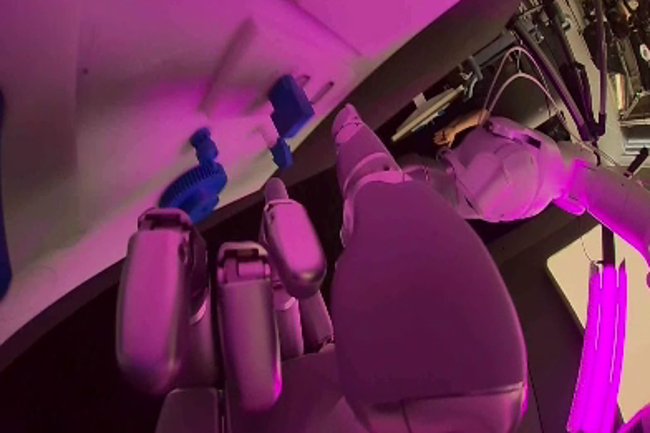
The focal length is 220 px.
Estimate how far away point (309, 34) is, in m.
0.105
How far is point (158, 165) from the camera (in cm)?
10.8
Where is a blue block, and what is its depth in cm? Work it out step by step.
Pixel: (291, 105)
Edges: (271, 117), (304, 95)
Size in pixels = sqrt((304 - 271)**2 + (117 - 95)**2) = 40 px
Actual size ~ 2.2 cm
Distance from the camera = focal length * actual size / size in pixels = 220 * 2.2 / 40 = 12.1 cm
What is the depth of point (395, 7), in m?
0.117
